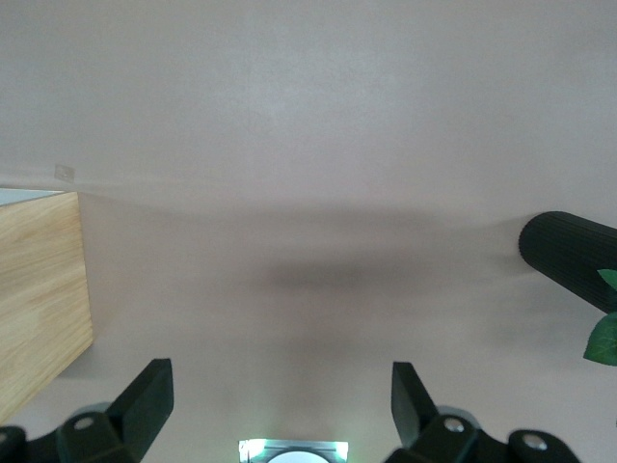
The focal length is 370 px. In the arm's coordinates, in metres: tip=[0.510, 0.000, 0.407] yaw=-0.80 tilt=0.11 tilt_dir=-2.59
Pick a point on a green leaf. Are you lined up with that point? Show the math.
Green leaf: pixel (601, 351)
Going straight down, the gripper lands at: (307, 212)
Offset right in the image ≈ 0.280 m
Offset up in the image ≈ -0.095 m
Image right, in the arm's axes = (cos(yaw), sin(yaw)) = (cos(-0.80), sin(-0.80)) = (0.697, -0.717)
Image up, in the arm's axes = (-sin(yaw), cos(yaw)) = (0.717, 0.697)
Move = offset right · image right + offset up · image up = 0.280 · (0.697, -0.717) + (-0.095) · (0.717, 0.697) = (0.127, -0.267) m
Goal = tip + move = (0.510, 0.000) + (0.127, -0.267) = (0.637, -0.267) m
Length of the move = √(0.127² + (-0.267)²) = 0.296 m
Lined up (within 0.02 m)? 0.296 ≥ 0.02, so no
